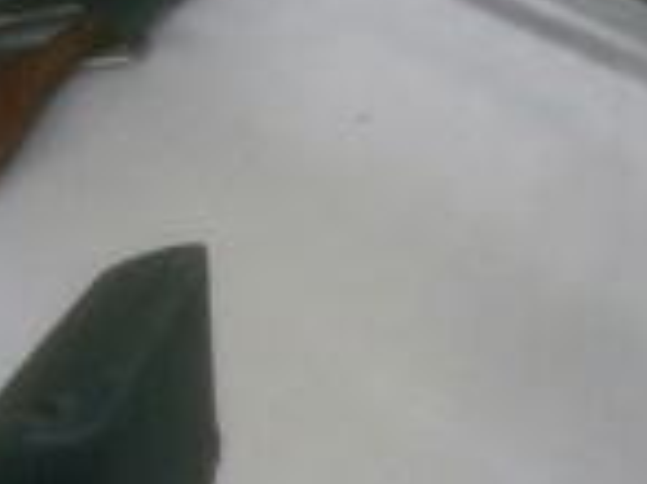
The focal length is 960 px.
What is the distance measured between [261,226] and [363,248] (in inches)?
1.17

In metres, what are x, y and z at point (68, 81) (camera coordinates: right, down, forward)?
(-0.079, -0.050, 0.304)

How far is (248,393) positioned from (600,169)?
0.10 meters

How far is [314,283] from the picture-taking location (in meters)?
0.24

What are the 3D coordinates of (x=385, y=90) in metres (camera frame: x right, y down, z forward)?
(0.018, -0.043, 0.269)

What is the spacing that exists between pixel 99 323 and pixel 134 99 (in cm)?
21.8

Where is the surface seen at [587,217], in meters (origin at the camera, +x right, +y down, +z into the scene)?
(0.065, -0.006, 0.232)

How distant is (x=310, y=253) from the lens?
24.8 centimetres

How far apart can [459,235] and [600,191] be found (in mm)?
37

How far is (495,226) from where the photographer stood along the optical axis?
0.24m

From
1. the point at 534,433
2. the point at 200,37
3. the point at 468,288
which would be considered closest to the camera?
the point at 534,433

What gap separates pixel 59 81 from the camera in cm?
30.1

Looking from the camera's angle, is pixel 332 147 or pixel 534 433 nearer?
pixel 534 433

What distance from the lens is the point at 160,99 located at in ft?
0.95

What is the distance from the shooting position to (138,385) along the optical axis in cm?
7.5

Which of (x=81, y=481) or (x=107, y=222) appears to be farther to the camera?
(x=107, y=222)

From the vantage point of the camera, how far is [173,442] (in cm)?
8.5

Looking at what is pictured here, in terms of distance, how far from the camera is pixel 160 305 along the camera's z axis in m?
0.09

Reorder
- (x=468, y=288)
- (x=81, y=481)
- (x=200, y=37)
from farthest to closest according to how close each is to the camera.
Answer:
(x=200, y=37)
(x=468, y=288)
(x=81, y=481)

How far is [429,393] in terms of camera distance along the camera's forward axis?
22.0cm

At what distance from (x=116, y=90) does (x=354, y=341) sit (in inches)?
4.65

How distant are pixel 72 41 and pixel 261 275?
10.7cm

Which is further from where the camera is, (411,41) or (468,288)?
(411,41)
